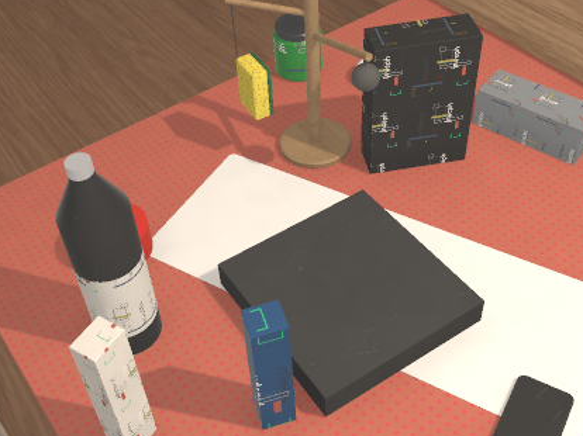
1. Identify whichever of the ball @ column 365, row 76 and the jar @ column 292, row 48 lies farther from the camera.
jar
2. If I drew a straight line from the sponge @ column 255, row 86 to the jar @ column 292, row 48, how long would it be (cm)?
24.7
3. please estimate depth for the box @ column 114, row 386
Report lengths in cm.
84.8
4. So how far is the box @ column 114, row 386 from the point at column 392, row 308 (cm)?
37.5
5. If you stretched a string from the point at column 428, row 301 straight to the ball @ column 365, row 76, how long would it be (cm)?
31.2
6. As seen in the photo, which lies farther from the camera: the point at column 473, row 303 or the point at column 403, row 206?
point at column 403, row 206
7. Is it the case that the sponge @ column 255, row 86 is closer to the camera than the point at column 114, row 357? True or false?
false
